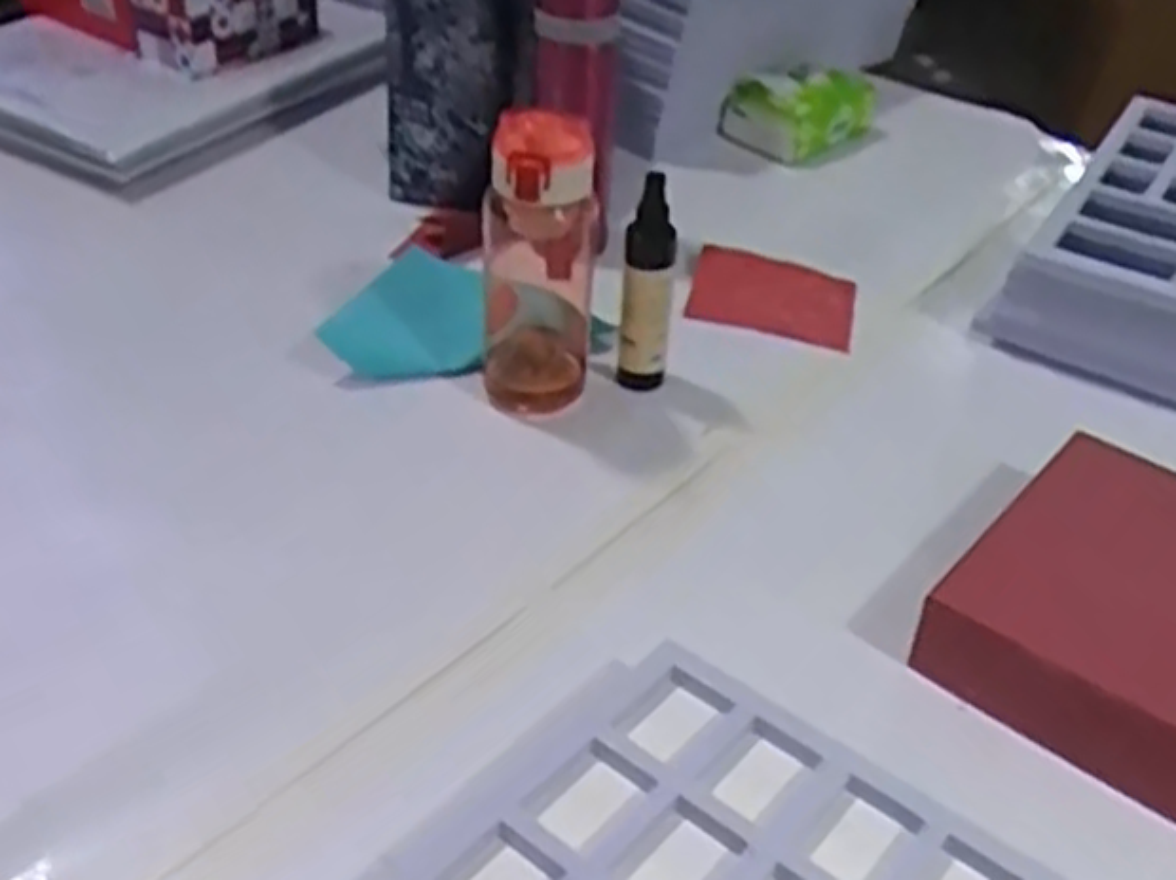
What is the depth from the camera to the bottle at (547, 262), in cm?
82.3
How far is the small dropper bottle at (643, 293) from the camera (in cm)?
84.7
